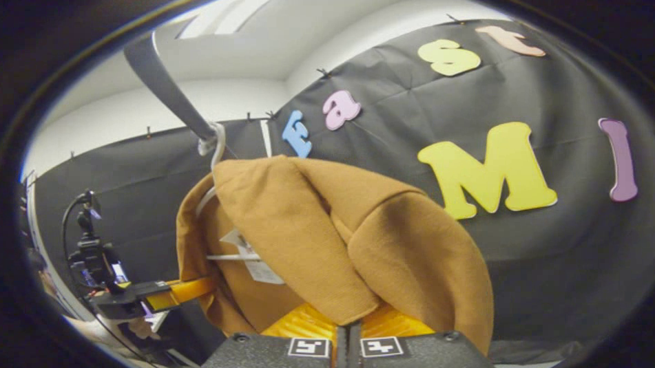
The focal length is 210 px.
Please estimate how far the spot at pixel <348, 158> lies from the spot at pixel <431, 136>. Answer in millimetres. Just the number. 369
Please estimate how far the spot at pixel <466, 159> lies from the spot at pixel <454, 336>. Answer in millimetres. Just the number. 554
Please estimate how far the spot at pixel <299, 340> lies from the spot at pixel <509, 176>. Answer in millimetres. Just the number. 571
Say the depth of the spot at pixel <348, 158>. Answer in millimetres. Just the number. 837
